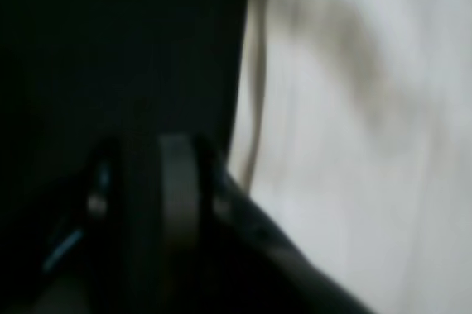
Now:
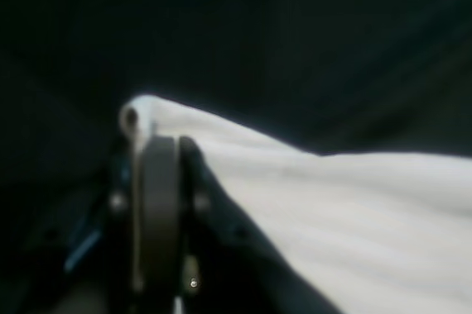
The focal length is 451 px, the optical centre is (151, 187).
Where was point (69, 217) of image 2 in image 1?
on the gripper
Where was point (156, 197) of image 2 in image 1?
moved
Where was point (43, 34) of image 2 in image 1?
out of view
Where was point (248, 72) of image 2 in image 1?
out of view
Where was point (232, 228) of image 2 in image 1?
on the gripper
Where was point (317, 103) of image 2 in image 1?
out of view
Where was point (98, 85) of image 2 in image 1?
out of view
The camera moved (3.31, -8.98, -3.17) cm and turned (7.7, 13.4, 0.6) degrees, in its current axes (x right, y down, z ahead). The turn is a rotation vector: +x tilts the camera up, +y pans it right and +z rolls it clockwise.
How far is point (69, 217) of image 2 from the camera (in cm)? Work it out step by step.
Match in image 1: it moves with the camera, so can't triangulate
Estimated depth ~ 8.8 cm
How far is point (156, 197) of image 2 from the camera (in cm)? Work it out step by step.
Match in image 1: it moved, so can't triangulate
Estimated depth ~ 10.0 cm
